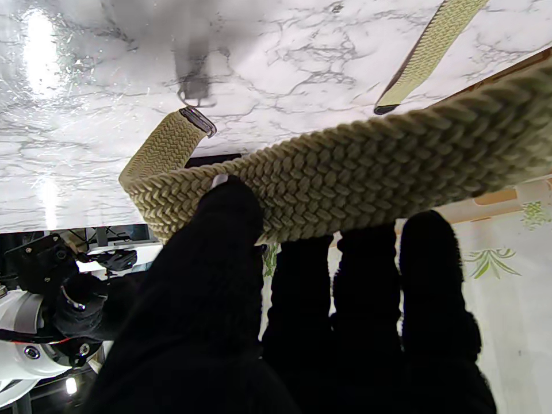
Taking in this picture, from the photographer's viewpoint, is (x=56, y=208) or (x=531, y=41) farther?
(x=56, y=208)

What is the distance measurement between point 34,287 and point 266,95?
29.1 centimetres

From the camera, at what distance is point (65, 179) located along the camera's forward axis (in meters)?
0.533

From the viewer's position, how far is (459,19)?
27.4cm

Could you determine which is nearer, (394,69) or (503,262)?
(394,69)

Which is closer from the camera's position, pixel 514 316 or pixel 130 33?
pixel 130 33

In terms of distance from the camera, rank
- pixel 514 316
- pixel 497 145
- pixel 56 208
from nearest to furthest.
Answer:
pixel 497 145, pixel 514 316, pixel 56 208

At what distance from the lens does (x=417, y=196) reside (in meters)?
0.102

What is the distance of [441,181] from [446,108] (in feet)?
0.074

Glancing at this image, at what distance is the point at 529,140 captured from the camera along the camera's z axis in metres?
0.090

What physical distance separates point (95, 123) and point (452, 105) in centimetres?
38.4

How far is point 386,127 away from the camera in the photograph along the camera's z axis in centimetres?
10.0

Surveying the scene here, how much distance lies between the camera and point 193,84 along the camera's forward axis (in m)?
0.327

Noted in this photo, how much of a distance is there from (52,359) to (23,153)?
28.1cm

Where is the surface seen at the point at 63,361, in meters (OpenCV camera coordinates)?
(-0.178, 0.130, 0.266)

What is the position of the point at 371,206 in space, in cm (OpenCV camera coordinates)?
(3.3, 0.0, 10.6)

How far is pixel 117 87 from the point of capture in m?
0.312

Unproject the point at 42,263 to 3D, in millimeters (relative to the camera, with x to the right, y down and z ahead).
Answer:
(-194, 47, 269)

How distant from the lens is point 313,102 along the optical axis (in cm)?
40.7

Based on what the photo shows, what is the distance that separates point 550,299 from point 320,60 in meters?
0.506

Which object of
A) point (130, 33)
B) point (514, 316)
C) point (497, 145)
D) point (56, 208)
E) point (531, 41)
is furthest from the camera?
point (56, 208)

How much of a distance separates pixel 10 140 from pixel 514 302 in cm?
74.8

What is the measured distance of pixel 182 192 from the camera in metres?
0.141
